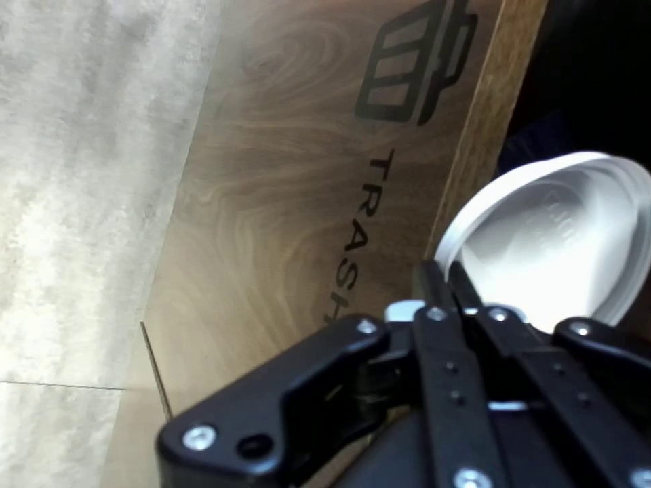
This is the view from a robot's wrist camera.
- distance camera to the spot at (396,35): 23 cm
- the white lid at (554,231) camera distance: 18 cm
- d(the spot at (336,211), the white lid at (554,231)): 10 cm
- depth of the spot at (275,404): 9 cm
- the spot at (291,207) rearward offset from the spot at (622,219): 12 cm
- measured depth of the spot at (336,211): 24 cm
